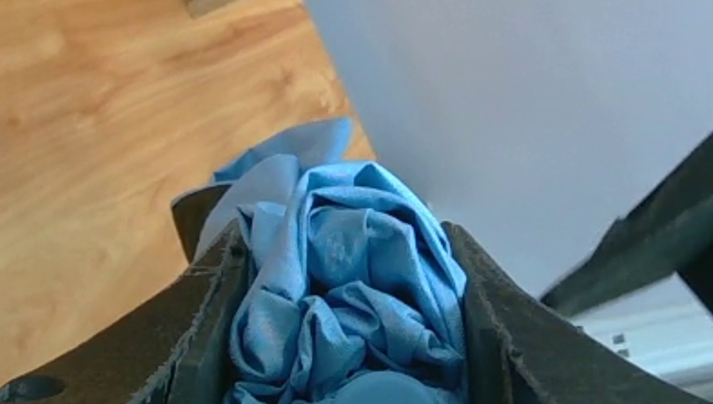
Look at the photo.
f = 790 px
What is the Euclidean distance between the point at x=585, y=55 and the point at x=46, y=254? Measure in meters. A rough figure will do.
About 0.55 m

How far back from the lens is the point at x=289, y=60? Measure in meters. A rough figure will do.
About 0.72 m

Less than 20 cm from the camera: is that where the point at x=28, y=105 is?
No

